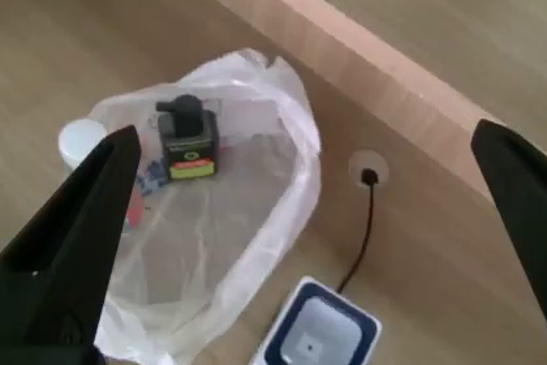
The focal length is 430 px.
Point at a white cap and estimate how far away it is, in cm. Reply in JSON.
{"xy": [80, 140], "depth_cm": 33.0}
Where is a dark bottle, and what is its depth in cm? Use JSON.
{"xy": [189, 142], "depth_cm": 44.3}
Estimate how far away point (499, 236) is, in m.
0.551
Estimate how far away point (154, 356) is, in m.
0.376
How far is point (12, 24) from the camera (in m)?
0.600
